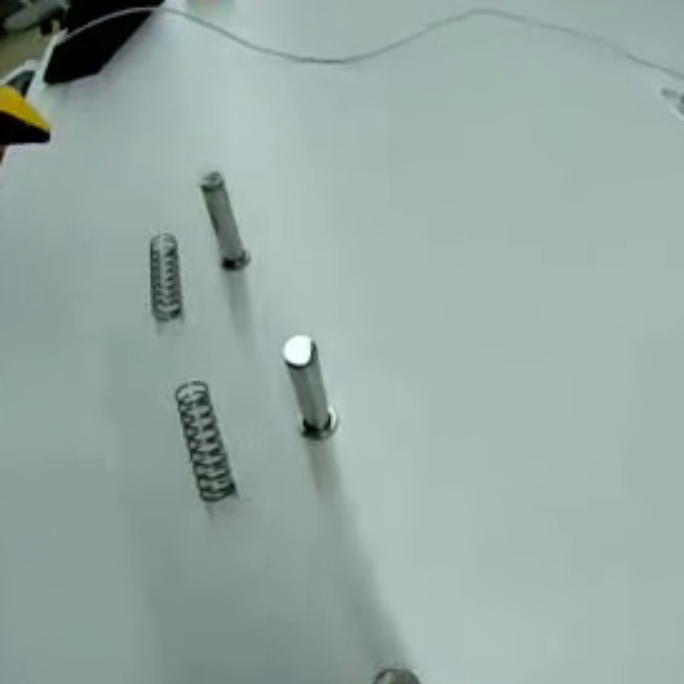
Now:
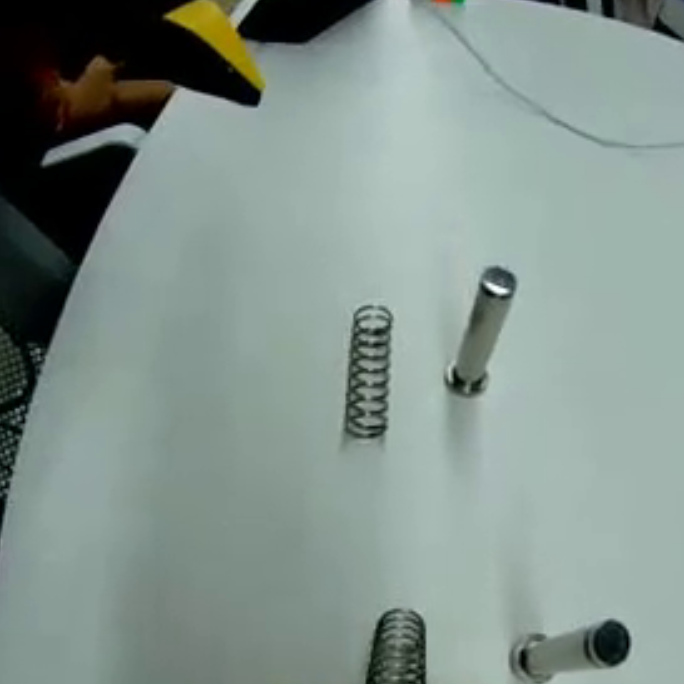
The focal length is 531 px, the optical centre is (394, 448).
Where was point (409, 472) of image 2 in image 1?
[205, 329]
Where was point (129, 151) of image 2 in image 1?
out of view
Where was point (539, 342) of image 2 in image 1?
[288, 218]
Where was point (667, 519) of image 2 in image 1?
[410, 301]
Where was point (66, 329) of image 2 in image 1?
out of view
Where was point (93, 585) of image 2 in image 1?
[22, 479]
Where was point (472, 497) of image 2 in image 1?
[250, 329]
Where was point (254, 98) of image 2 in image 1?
[51, 144]
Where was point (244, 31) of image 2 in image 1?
[49, 79]
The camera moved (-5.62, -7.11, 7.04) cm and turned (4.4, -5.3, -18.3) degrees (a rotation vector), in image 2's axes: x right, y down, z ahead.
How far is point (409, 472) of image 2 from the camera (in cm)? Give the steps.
In image 1: (205, 329)
Lens distortion: too large to triangulate
Depth by eye: about 18.7 cm
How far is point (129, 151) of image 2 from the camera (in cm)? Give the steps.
In image 1: out of view, so can't triangulate
Depth by eye: about 54.6 cm
